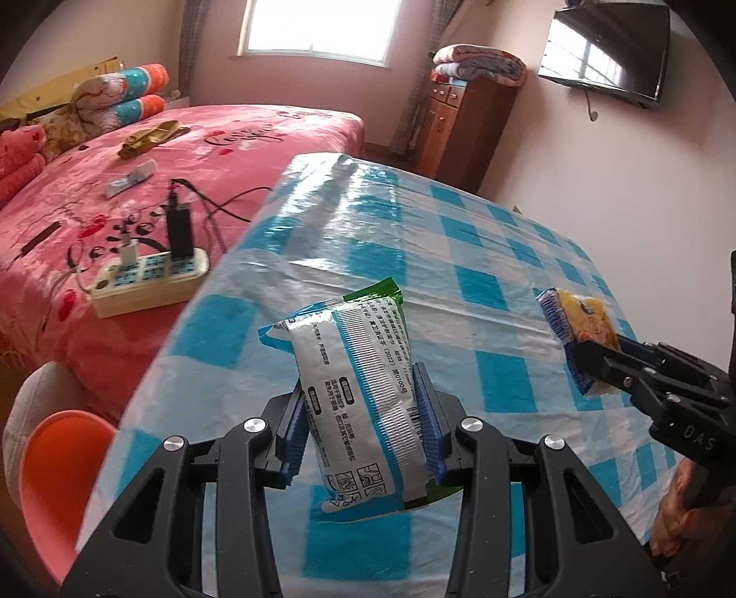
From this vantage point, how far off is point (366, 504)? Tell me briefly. Roughly 8.5 cm from the viewpoint.
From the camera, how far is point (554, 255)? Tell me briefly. Looks like 40.4 cm.
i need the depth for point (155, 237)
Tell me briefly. Looks like 37.6 cm.
